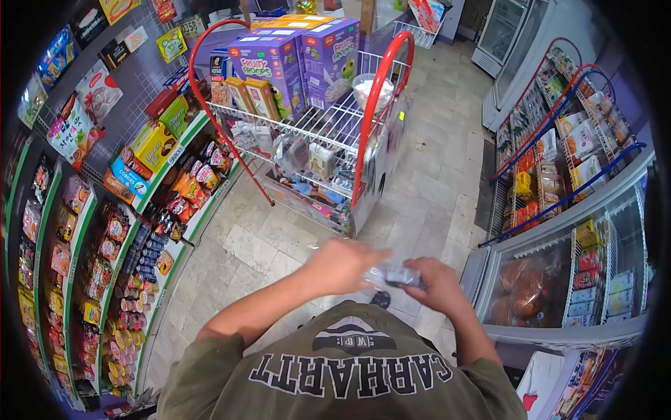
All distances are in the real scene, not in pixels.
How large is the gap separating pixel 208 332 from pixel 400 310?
1.180 metres

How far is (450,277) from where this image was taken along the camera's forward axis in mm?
327

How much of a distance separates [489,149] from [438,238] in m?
1.229

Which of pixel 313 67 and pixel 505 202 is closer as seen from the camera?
pixel 313 67

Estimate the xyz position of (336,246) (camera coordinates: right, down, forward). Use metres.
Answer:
(0.005, 0.049, 0.327)

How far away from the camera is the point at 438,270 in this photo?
1.101ft

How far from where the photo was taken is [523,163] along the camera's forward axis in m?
1.046

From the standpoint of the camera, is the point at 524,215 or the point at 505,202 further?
the point at 505,202

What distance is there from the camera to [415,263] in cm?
35.6

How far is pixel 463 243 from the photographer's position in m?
1.381

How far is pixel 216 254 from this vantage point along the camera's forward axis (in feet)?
4.549

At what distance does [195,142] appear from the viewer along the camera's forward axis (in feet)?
4.136

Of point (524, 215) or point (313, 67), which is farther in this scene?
point (524, 215)

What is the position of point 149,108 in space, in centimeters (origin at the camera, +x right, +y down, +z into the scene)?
(-113.8, -65.5, 83.2)

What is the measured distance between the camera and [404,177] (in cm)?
159.1

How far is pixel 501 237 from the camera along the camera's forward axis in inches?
50.33

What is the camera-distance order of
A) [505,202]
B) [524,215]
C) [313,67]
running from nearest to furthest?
[313,67], [524,215], [505,202]

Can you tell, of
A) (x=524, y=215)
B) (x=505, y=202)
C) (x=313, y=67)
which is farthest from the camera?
(x=505, y=202)

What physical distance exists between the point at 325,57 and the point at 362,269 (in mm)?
480

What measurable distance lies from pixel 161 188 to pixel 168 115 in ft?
1.917

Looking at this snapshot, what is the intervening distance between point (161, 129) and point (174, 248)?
85.3 cm

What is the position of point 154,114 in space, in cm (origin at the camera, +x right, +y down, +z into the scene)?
(-104.3, -58.2, 81.8)

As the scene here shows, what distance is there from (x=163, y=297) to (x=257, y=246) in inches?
34.95
